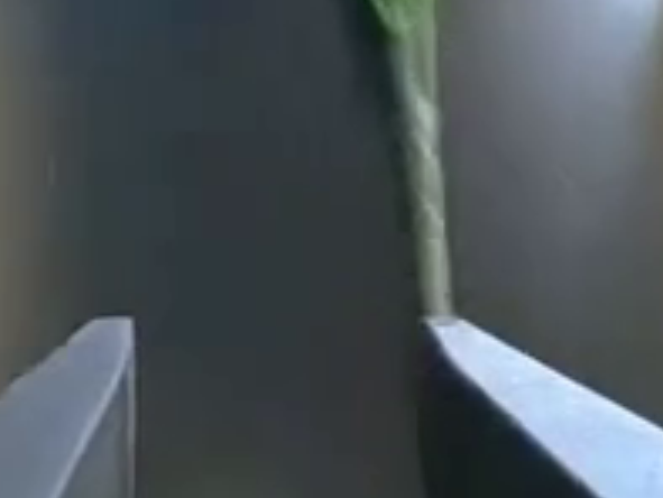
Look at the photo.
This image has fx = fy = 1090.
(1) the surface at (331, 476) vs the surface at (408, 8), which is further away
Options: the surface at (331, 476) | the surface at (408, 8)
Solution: the surface at (408, 8)
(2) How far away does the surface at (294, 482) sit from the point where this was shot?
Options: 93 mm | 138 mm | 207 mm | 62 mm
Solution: 207 mm
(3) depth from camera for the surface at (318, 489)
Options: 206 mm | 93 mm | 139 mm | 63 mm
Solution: 206 mm
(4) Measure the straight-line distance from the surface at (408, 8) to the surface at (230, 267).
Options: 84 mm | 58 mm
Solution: 84 mm
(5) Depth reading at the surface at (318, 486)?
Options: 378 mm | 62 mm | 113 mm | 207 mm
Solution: 207 mm
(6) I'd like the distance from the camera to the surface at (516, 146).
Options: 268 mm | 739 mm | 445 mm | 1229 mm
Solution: 268 mm
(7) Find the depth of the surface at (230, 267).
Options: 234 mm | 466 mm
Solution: 234 mm
